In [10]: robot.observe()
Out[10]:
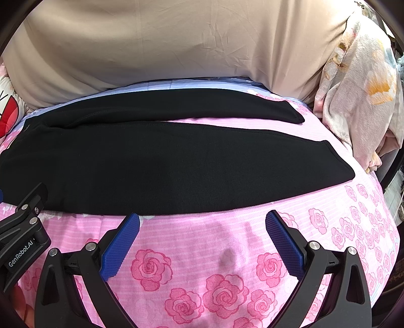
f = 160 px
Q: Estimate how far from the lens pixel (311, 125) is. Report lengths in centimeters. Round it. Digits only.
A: 34
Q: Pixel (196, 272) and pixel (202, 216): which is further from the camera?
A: pixel (202, 216)
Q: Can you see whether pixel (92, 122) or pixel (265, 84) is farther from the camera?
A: pixel (265, 84)
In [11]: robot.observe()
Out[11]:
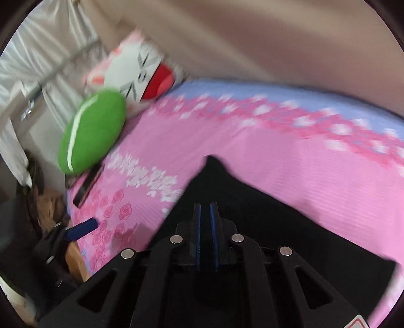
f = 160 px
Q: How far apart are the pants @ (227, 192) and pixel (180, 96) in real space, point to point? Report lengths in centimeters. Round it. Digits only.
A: 48
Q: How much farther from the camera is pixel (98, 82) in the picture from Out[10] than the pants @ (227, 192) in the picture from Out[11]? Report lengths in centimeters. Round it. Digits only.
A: 6
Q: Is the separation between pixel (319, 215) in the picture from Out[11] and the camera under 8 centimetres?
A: No.
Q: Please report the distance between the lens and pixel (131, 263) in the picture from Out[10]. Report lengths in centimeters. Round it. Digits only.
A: 12
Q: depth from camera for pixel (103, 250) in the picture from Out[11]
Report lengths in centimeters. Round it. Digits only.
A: 23
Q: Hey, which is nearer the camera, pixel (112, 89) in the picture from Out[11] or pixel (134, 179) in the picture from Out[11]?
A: pixel (134, 179) in the picture from Out[11]
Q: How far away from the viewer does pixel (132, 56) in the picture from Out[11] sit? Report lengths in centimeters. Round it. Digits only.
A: 48
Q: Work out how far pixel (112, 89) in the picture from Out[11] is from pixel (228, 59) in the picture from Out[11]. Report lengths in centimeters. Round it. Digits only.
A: 44
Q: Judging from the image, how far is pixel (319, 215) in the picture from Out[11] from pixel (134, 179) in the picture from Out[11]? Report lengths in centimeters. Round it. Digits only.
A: 37
